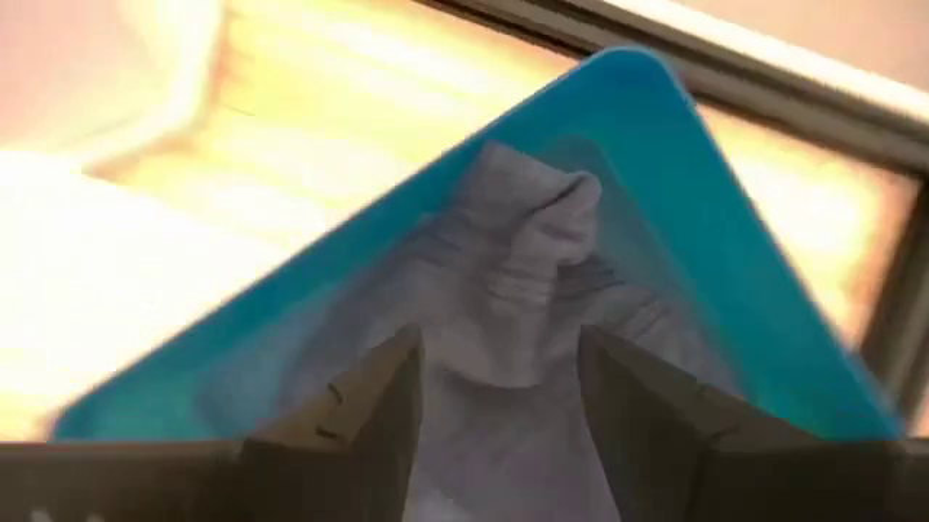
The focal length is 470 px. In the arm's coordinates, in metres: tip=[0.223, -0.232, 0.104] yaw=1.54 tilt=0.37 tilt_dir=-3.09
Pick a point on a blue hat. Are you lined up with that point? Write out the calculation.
Blue hat: pixel (507, 334)
Going straight down, the gripper lands at: (491, 306)
Gap right in the image ≈ 0.007 m
Gap up in the image ≈ -0.013 m
Image right, in the arm's axes = (cos(yaw), sin(yaw)) = (cos(1.54), sin(1.54)) = (0.031, 1.000)
Image up, in the arm's axes = (-sin(yaw), cos(yaw)) = (-1.000, 0.031)
Move = gap right · image right + gap up · image up = 0.007 · (0.031, 1.000) + (-0.013) · (-1.000, 0.031) = (0.013, 0.007) m
Target = tip + move = (0.223, -0.232) + (0.013, 0.007) = (0.236, -0.225) m
Distance to move = √(0.013² + 0.007²) = 0.015 m
Lined up (within 0.02 m)? 0.015 < 0.02, so yes
